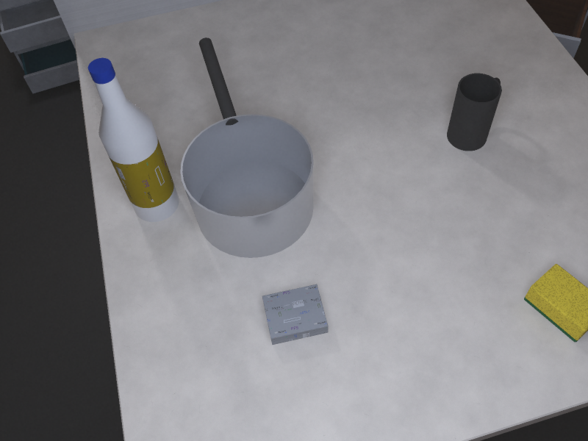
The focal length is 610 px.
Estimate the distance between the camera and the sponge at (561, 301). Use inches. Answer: 33.1 inches
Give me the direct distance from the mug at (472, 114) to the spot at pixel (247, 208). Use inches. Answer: 15.5 inches
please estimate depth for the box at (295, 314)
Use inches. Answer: 34.2 inches
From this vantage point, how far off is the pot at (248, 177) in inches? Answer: 40.9 inches
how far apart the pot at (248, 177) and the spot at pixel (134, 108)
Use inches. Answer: 10.2 inches
